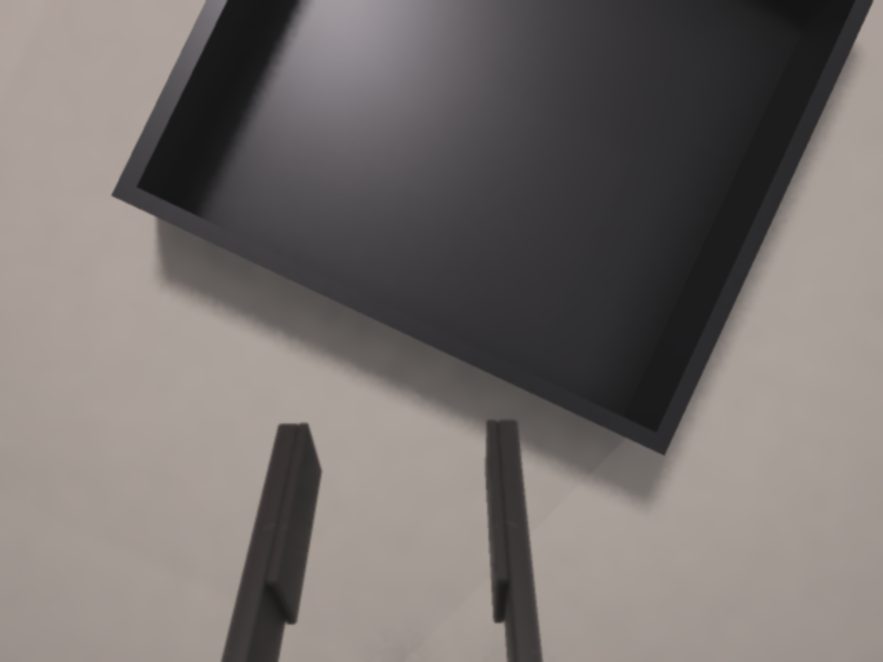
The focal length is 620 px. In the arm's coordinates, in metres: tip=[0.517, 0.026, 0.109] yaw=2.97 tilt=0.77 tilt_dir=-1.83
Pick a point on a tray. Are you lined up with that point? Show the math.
Tray: at (504, 171)
Going straight down, the gripper lands at: (401, 385)
Gap right in the image: about 0.038 m
Gap up in the image: about 0.076 m
Image right, in the arm's axes = (cos(yaw), sin(yaw)) = (cos(2.97), sin(2.97)) = (-0.985, 0.171)
Image up, in the arm's axes = (-sin(yaw), cos(yaw)) = (-0.171, -0.985)
Move = gap right * image right + gap up * image up = 0.038 * (-0.985, 0.171) + 0.076 * (-0.171, -0.985) = (-0.050, -0.068) m
Goal = tip + move = (0.517, 0.026) + (-0.050, -0.068) = (0.467, -0.042) m
Length of the move = sqrt((-0.050)^2 + (-0.068)^2) = 0.084 m
Lined up (within 0.02 m)? 0.084 >= 0.02, so no
